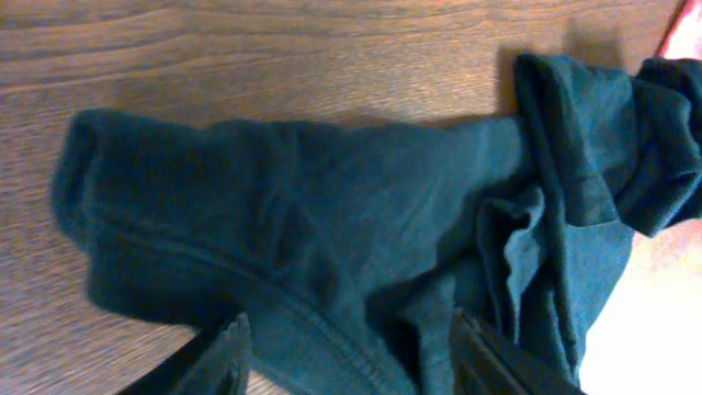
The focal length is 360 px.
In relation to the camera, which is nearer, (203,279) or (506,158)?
(203,279)

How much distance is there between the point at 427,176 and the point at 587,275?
12.5 centimetres

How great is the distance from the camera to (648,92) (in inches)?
8.12

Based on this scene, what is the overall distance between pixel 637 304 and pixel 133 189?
0.369 meters

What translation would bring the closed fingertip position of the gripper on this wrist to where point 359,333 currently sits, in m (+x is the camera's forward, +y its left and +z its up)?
(0.024, -0.003, -0.012)

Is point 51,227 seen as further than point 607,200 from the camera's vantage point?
No

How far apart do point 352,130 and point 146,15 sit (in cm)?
7.4

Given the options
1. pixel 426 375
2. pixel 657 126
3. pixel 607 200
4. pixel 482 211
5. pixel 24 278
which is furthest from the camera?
pixel 657 126

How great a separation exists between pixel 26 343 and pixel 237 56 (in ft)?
0.324

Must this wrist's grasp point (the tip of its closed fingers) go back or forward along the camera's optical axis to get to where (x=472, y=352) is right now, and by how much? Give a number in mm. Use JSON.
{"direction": "back", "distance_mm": 18}

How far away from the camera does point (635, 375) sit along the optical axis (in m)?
0.293

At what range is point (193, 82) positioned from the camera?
0.110m

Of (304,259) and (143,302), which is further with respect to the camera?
(304,259)

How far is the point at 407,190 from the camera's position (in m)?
0.141

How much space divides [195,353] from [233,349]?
15mm

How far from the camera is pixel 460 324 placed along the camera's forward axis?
0.284 feet

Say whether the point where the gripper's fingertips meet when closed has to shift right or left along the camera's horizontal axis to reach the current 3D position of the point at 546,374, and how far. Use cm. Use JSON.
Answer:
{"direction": "right", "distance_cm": 3.4}

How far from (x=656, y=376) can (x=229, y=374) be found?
40.1cm

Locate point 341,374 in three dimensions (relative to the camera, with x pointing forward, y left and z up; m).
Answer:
(0.116, 0.003, -0.058)

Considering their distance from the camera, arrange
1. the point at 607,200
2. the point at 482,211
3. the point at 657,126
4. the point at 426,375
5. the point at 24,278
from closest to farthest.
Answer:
the point at 24,278 < the point at 426,375 < the point at 482,211 < the point at 607,200 < the point at 657,126

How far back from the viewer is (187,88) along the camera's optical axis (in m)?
0.109

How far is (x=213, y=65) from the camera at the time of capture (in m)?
0.113

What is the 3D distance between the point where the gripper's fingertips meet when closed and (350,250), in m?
0.035

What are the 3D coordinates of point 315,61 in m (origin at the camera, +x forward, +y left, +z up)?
(0.132, 0.014, 0.050)

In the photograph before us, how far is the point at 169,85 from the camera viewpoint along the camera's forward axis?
106 millimetres

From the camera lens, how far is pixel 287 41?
12.6cm

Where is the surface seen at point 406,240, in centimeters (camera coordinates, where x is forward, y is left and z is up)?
(14.3, -2.2, -1.7)
